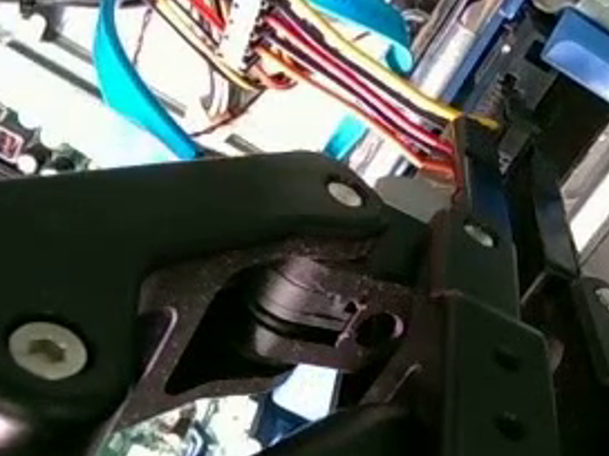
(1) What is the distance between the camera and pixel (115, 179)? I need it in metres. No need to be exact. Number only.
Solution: 0.10
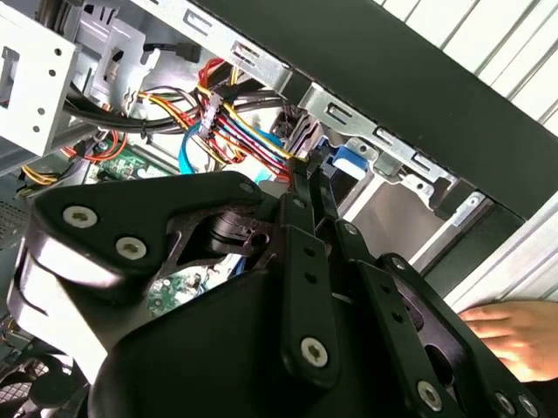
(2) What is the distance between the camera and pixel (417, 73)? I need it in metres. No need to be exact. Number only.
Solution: 0.14
